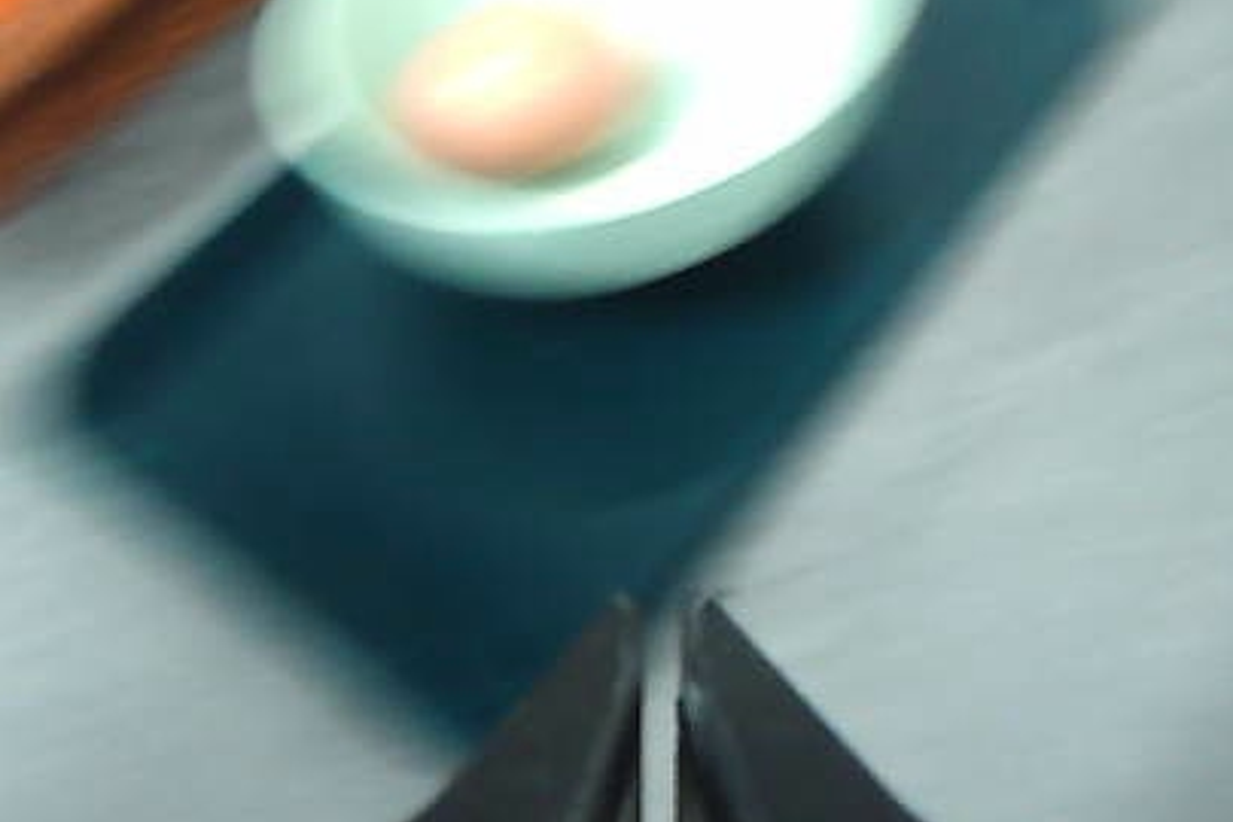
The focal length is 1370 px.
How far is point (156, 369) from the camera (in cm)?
32.9
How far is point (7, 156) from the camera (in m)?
0.346
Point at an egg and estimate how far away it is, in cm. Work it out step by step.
Pixel: (512, 89)
Edges: (460, 168), (571, 16)
Apparent span = sqrt((571 - 460)^2 + (168 - 16)^2) = 188 px
Physical span ≈ 4.5 cm
Distance from the camera = focal length * physical span / apparent span = 1370 * 4.5 / 188 = 32.8 cm
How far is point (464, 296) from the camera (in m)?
0.331
